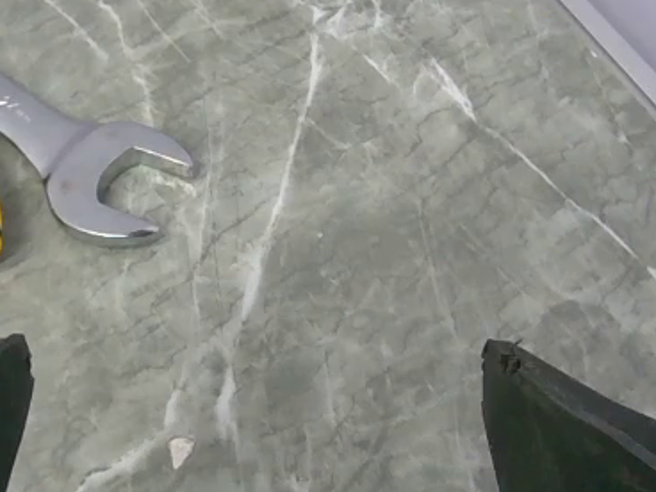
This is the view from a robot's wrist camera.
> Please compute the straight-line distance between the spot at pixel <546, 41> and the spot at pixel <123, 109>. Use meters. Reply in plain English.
Straight-line distance, the spot at pixel <546, 41> to the spot at pixel <123, 109>: 0.164 m.
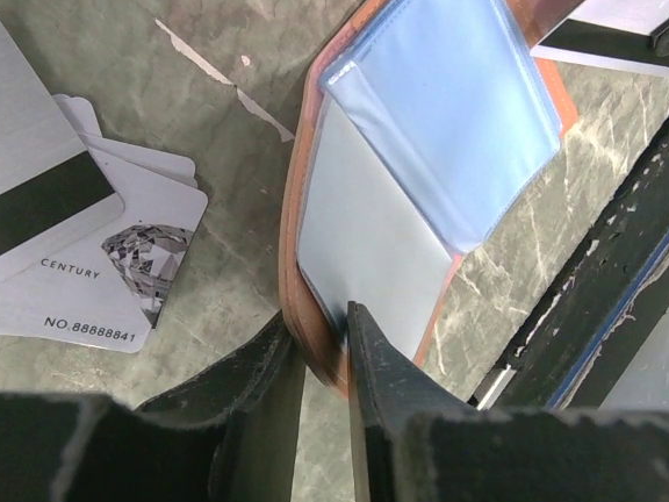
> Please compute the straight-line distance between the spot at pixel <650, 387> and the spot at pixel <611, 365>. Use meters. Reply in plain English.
Straight-line distance, the spot at pixel <650, 387> to the spot at pixel <611, 365>: 0.083 m.
